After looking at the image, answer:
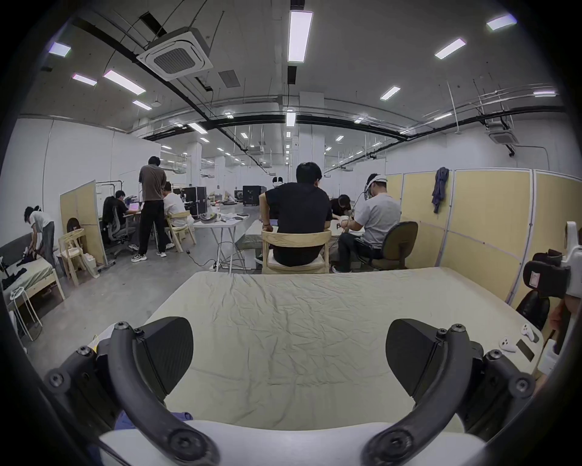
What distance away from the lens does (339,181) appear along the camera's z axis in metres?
7.528

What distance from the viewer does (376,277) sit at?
1.005 m

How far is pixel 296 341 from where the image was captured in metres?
0.547

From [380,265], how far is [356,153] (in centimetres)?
813.5

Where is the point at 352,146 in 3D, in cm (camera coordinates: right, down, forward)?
(310.9, -445.7, 768.1)

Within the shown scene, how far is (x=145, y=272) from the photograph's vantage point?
5.938 ft

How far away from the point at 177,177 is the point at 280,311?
8.351 meters

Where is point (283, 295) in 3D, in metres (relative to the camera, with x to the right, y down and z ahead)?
(-0.039, 0.310, 0.836)

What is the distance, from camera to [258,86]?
4.825 m

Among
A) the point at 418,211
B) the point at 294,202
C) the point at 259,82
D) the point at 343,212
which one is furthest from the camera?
the point at 259,82

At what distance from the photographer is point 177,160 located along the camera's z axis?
21.165ft

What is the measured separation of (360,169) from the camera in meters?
3.595

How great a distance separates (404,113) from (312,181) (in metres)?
8.455

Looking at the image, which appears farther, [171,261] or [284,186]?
[171,261]

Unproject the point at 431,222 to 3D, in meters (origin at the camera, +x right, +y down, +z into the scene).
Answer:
(1.686, -0.134, 1.625)

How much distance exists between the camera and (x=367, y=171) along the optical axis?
339.1 centimetres

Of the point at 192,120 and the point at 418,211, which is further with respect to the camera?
the point at 192,120

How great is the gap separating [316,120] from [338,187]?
325.3 centimetres

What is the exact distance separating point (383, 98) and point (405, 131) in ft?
6.152

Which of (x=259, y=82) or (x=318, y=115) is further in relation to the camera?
(x=318, y=115)

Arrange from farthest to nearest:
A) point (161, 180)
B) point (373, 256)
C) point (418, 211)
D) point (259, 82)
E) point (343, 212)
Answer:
point (259, 82), point (343, 212), point (161, 180), point (418, 211), point (373, 256)

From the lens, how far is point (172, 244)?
9.049ft

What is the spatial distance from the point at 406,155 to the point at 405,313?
896.8 cm
